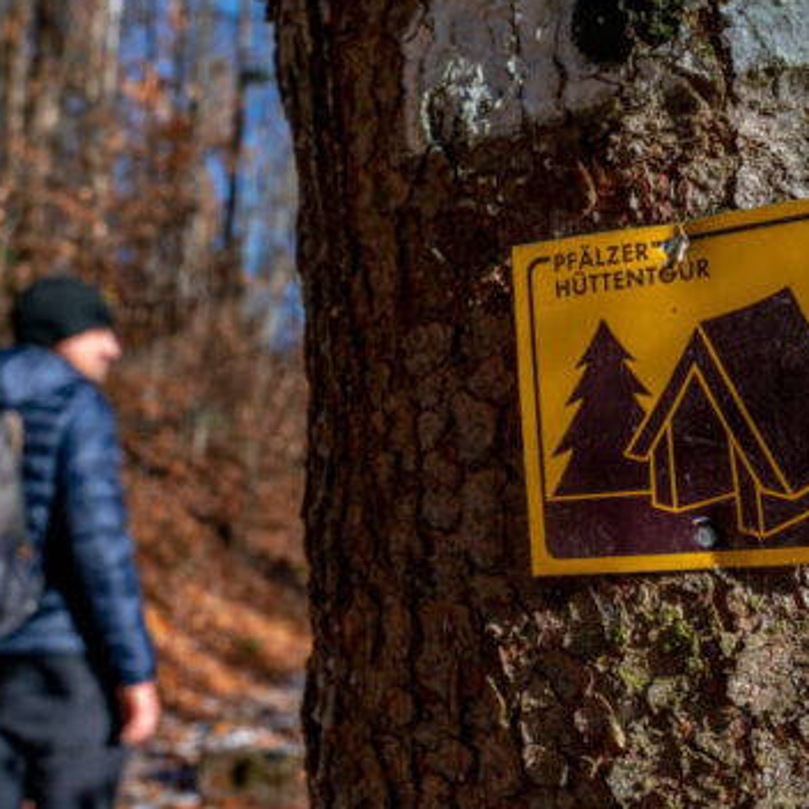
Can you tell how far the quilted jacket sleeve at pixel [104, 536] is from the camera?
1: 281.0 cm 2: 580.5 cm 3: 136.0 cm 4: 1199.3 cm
1
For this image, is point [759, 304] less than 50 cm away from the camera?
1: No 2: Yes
1
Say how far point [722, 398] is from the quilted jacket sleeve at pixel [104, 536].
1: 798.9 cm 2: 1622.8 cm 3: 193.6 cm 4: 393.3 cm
3
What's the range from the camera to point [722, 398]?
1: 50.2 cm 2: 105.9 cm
2
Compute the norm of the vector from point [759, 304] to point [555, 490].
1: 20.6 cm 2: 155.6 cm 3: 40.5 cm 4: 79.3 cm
1
